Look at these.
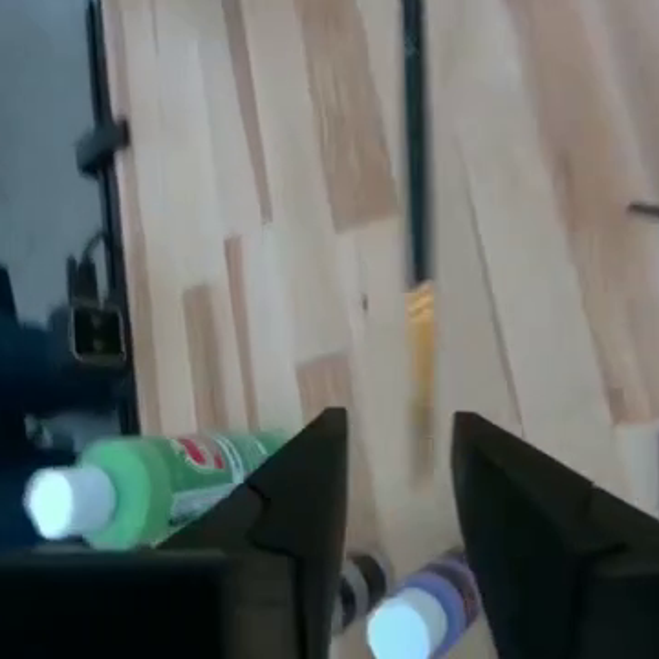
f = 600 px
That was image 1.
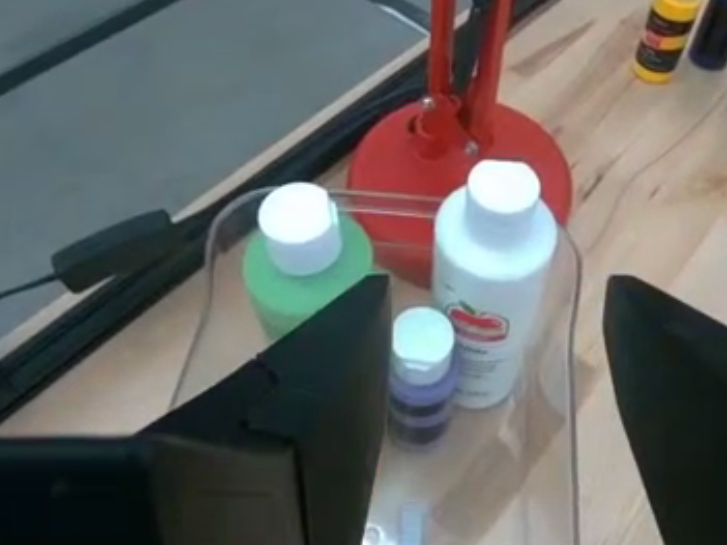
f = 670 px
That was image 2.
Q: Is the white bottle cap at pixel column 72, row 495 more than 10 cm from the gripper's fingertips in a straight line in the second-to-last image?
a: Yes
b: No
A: a
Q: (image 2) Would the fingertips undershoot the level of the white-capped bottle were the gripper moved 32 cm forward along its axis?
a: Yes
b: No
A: b
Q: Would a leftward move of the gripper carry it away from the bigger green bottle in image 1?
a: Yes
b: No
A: b
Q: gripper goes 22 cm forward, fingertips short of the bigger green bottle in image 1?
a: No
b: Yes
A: a
